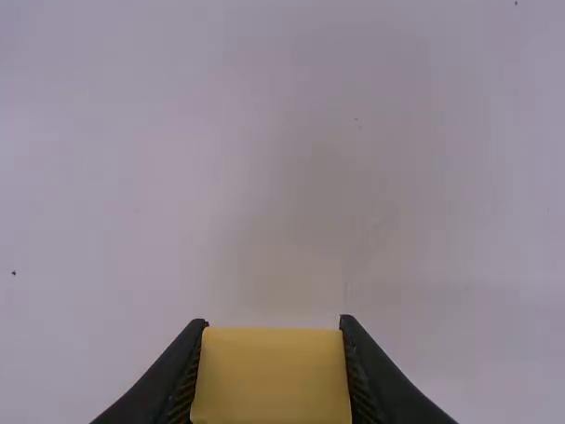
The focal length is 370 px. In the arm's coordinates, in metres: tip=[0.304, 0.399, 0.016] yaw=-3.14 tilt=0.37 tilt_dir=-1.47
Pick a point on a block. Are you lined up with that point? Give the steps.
Block: pixel (273, 377)
Spot straight below the gripper: (270, 338)
Offset right in the image ≈ 0.001 m
Offset up in the image ≈ 0.001 m
Image right, in the arm's axes = (cos(yaw), sin(yaw)) = (cos(-3.14), sin(-3.14)) = (-1.000, -0.002)
Image up, in the arm's axes = (-sin(yaw), cos(yaw)) = (0.002, -1.000)
Move = offset right · image right + offset up · image up = 0.001 · (-1.000, -0.002) + 0.001 · (0.002, -1.000) = (-0.001, -0.001) m
Target = tip + move = (0.304, 0.399) + (-0.001, -0.001) = (0.303, 0.398) m
Length of the move = √((-0.001)² + (-0.001)²) = 0.001 m
Lined up (within 0.02 m)? 0.001 < 0.02, so yes
